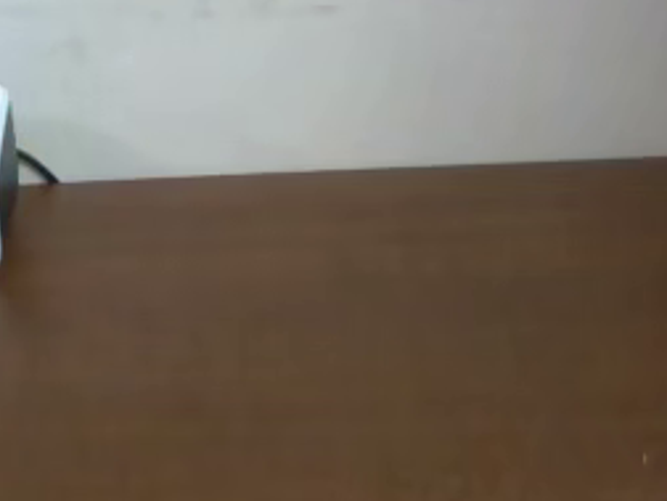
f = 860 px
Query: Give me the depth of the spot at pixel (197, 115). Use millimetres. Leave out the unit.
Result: 596
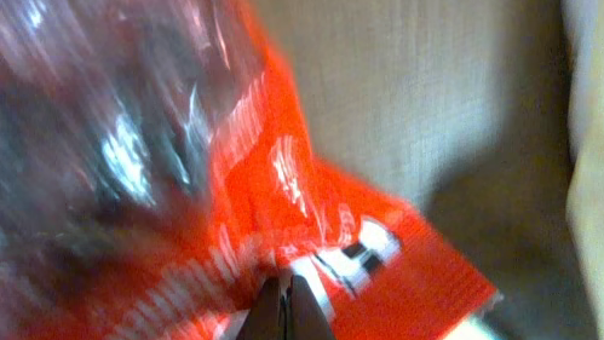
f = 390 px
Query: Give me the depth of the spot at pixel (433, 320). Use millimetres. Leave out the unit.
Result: 106
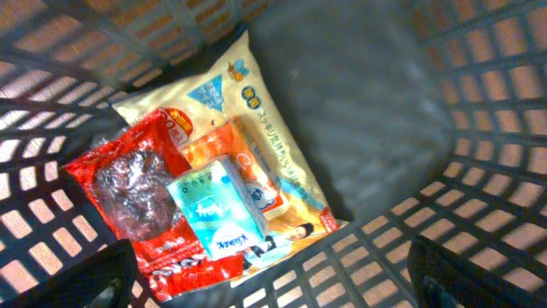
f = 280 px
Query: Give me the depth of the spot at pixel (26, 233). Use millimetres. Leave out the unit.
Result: 203
